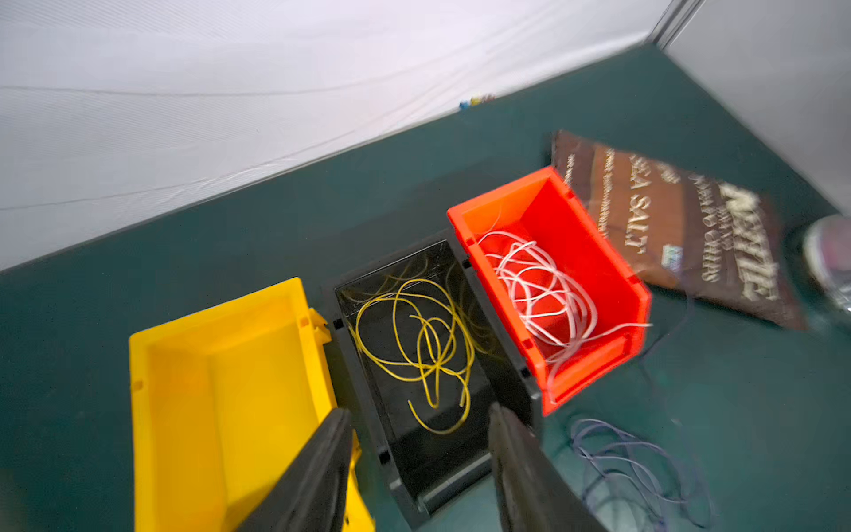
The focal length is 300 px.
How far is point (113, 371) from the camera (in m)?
0.272
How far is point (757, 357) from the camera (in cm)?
31.1
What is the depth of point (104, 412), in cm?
25.9
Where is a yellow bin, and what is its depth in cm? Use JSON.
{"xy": [232, 394], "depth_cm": 26.7}
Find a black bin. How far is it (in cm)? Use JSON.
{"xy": [432, 464], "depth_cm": 25.2}
